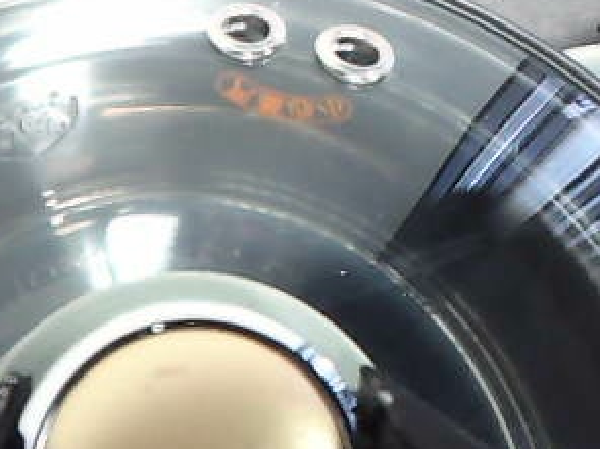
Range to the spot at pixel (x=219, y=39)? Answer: ~20.0cm
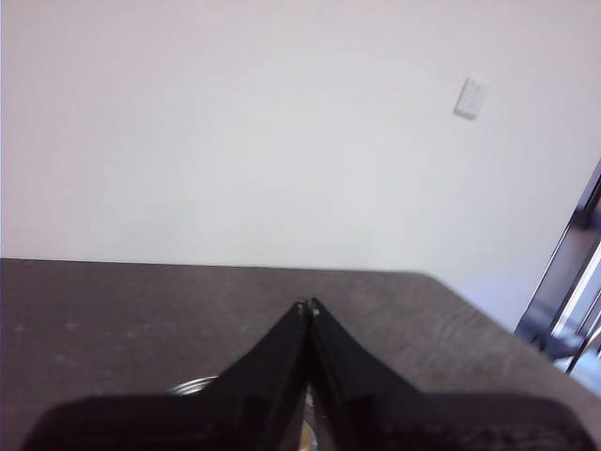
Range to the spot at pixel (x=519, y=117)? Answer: ~111.0cm
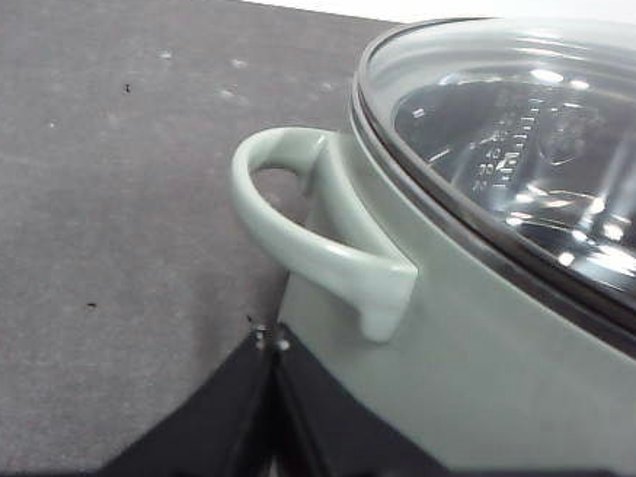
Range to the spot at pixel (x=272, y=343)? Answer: ~11.9cm
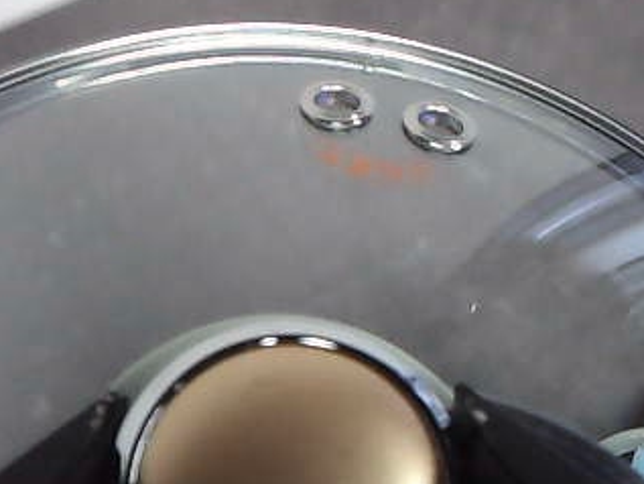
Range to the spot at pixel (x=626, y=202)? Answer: ~20.7cm
